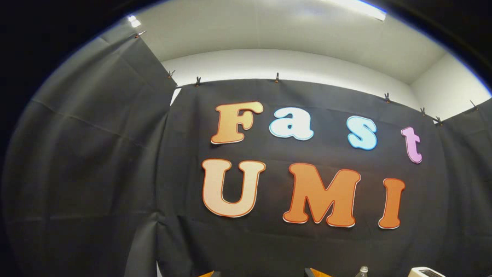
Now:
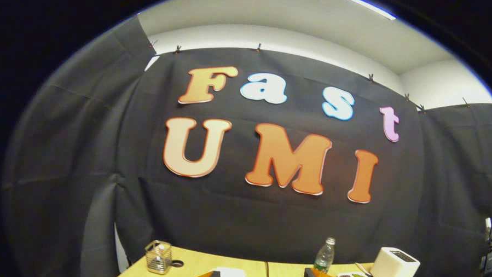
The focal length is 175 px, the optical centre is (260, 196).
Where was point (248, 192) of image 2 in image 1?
[286, 230]
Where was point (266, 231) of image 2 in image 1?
[305, 263]
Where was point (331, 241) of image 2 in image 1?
[365, 269]
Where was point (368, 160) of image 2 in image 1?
[395, 186]
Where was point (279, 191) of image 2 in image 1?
[314, 227]
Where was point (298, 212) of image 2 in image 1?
[334, 243]
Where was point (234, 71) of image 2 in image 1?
[260, 107]
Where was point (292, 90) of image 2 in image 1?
[317, 123]
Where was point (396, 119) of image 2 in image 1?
[417, 138]
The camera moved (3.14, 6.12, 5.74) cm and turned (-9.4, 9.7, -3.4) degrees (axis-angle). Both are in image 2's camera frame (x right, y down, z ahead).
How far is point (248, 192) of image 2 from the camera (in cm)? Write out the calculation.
Match in image 1: (286, 230)
Lens distortion: small
Corrected for the turn = (286, 230) rotated by (9.4, -9.7, 3.4) degrees = (255, 201)
Disparity in y = 201 - 192 = 9 px, too small to triangulate
Estimated depth ≈ 78.2 cm
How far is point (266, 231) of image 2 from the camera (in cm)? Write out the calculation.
Match in image 1: (305, 263)
Lens distortion: too large to triangulate
Estimated depth ≈ 81.8 cm
